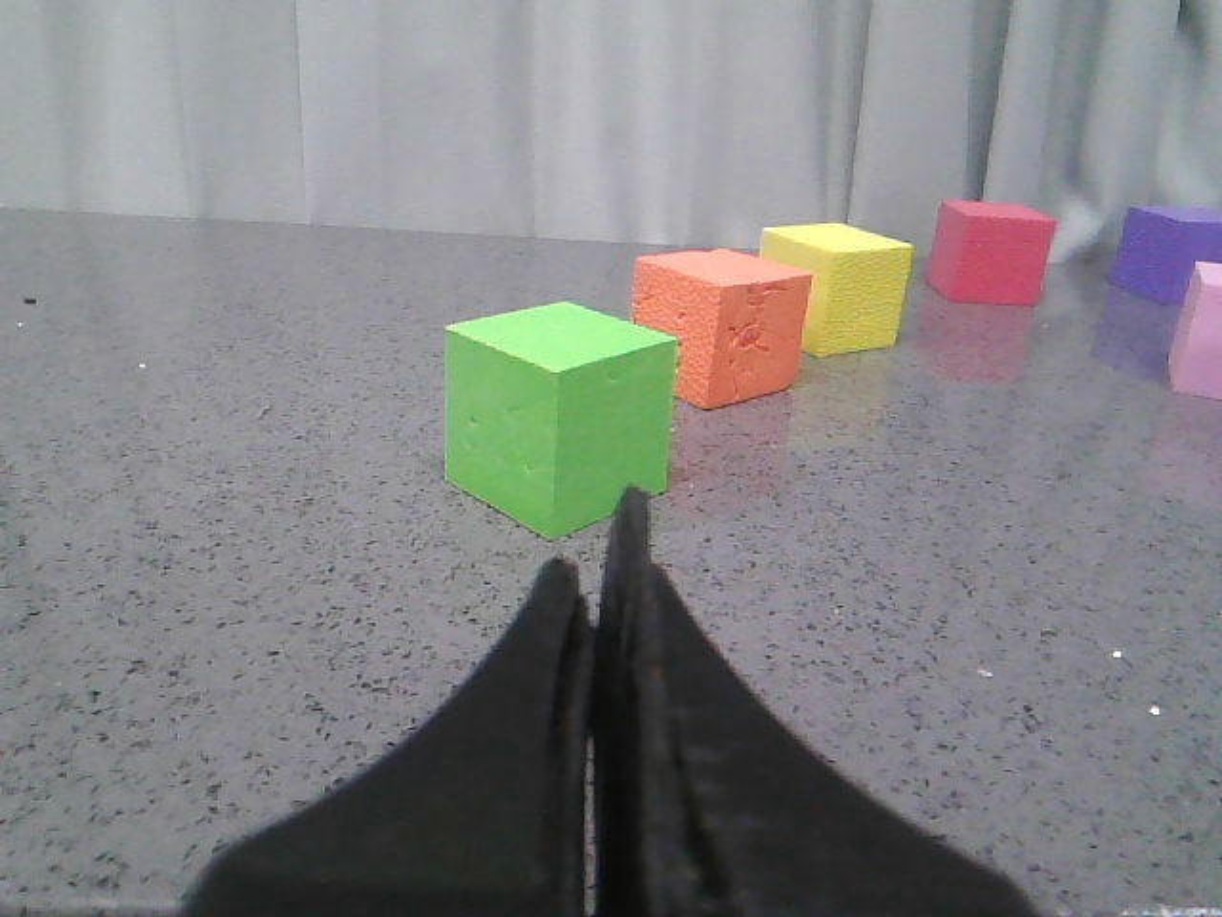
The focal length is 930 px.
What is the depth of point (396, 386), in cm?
44.0
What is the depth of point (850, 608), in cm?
29.0
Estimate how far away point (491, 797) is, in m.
0.07
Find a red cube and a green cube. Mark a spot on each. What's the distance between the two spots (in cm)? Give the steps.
Red cube: pixel (990, 247), depth ≈ 63.3 cm
Green cube: pixel (562, 386), depth ≈ 29.8 cm
Offset in the image plane ≈ 28.9 cm
Depth offset = 63.3 − 29.8 = 33.5 cm
Total distance = √(offset in the image plane² + depth offset²) = √(28.9² + 33.5²) = 44.2 cm
